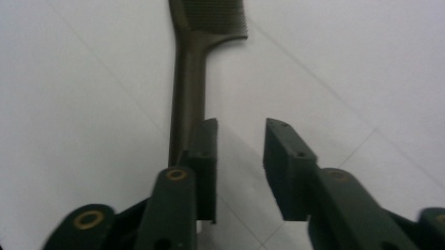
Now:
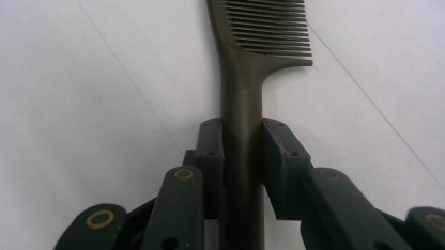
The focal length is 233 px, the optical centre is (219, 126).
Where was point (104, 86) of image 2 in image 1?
[83, 72]
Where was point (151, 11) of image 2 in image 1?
[115, 15]
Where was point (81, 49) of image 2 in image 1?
[65, 49]
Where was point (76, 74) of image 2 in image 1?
[61, 67]
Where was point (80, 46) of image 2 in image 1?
[64, 47]
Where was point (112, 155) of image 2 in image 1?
[92, 122]
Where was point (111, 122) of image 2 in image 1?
[90, 98]
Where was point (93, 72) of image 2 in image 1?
[74, 63]
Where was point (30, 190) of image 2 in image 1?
[29, 157]
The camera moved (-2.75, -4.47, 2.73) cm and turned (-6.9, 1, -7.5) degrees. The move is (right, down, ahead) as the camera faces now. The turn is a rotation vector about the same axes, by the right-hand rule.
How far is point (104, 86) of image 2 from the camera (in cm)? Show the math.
Same point in image 1: (83, 72)
Lens distortion: small
With the camera's turn undone = (83, 72) rotated by (6.9, -1, 7.5) degrees = (82, 22)
Parallax in y = 22 - 86 = -64 px
Pixels from centre = 22 - 126 = -104 px
Depth = (focal length * move down - pixels from centre * move ahead) / parallax = (233 * (-4.47) - (-104) * 2.73) / (-64) = (-1041.51 - (-283.92)) / (-64) = -757.59 / (-64) = 11.8 cm
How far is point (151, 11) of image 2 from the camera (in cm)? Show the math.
Same point in image 1: (115, 15)
Lens distortion: small
With the camera's turn undone = (115, 15) rotated by (6.9, -1, 7.5) degrees = (121, -37)
Parallax in y = -37 - 11 = -48 px
Pixels from centre = -37 - 126 = -163 px
Depth = (focal length * move down - pixels from centre * move ahead) / parallax = (233 * (-4.47) - (-163) * 2.73) / (-48) = (-1041.51 - (-444.99)) / (-48) = -596.52 / (-48) = 12.4 cm
